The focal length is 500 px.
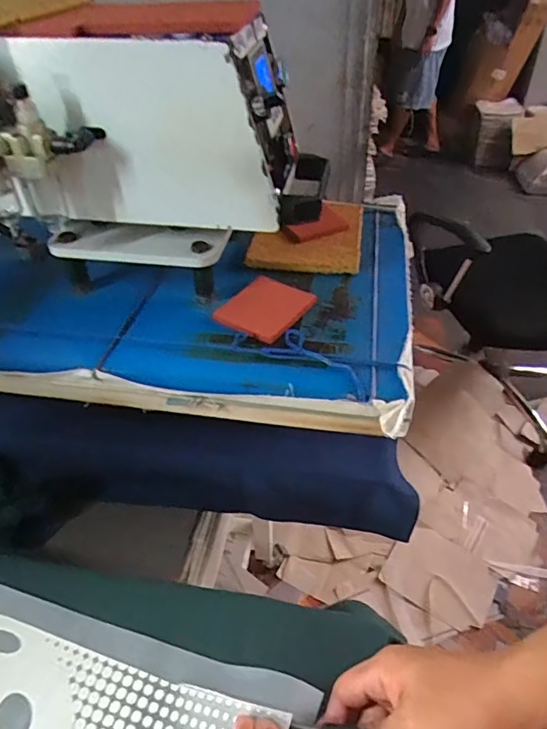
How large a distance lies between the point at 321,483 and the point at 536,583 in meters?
1.159

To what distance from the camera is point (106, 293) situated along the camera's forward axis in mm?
565

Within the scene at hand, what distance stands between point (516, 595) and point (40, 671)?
4.353ft

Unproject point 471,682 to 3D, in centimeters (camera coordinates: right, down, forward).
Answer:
(12.0, 19.3, 30.2)

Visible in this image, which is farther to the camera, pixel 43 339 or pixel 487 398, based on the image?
pixel 487 398

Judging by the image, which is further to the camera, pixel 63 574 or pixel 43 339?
pixel 43 339

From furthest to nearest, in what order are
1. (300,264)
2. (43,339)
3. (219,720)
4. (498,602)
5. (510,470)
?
(510,470), (498,602), (300,264), (43,339), (219,720)

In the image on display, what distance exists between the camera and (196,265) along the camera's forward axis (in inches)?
20.33

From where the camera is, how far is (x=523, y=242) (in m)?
1.530

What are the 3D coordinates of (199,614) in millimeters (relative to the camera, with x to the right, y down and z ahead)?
(-64, 216, 429)

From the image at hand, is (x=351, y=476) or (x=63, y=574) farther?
(x=351, y=476)

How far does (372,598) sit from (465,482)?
492 millimetres

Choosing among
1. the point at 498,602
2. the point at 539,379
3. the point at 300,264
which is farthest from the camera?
the point at 539,379

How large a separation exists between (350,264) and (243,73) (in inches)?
9.85

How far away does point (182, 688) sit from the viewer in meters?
0.385

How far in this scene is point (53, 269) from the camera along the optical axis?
611 mm

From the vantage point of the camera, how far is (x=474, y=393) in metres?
1.759

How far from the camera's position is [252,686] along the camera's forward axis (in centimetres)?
37.9

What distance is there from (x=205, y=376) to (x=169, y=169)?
19.8cm

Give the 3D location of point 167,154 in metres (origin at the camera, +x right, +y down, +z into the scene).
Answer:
(-0.097, -0.194, 0.461)

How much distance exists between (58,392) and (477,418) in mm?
1523

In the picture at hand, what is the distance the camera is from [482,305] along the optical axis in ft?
5.101

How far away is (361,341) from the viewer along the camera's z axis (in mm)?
502
